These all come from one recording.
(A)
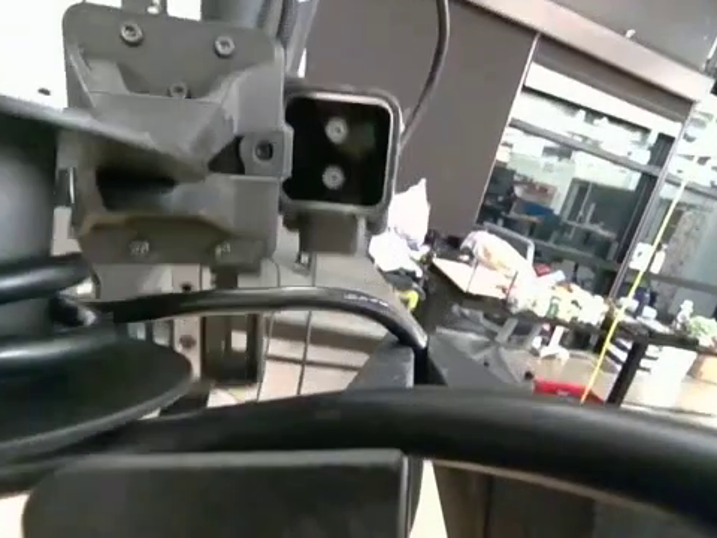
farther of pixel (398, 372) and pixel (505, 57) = pixel (505, 57)
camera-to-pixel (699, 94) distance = 11 feet
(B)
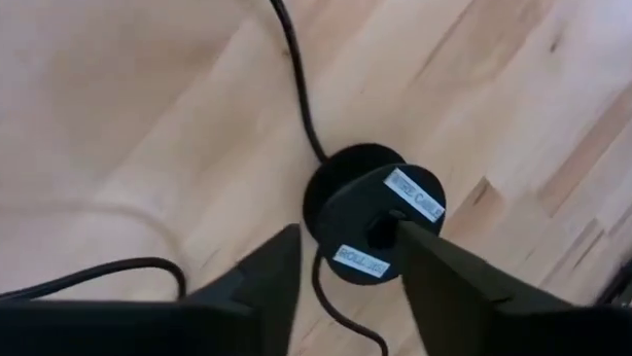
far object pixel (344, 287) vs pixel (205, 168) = pixel (344, 287)
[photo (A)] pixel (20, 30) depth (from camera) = 7 feet
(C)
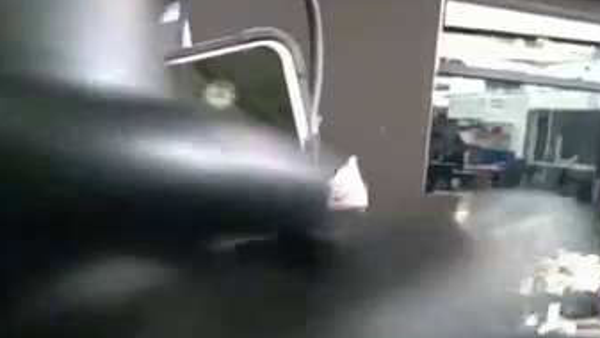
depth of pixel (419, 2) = 11 feet
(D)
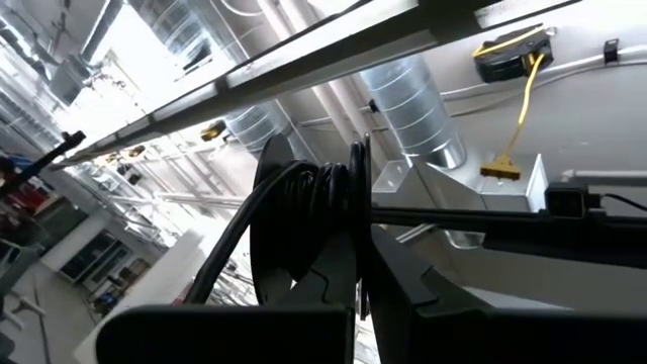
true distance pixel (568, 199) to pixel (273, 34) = 8 feet
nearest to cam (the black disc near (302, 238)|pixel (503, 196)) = the black disc near (302, 238)
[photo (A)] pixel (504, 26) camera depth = 10 feet
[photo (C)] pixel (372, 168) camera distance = 11 feet
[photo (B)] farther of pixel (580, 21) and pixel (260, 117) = pixel (580, 21)
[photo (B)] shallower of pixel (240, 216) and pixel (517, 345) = pixel (517, 345)
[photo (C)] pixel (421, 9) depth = 11 feet
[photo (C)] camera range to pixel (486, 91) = 12 feet
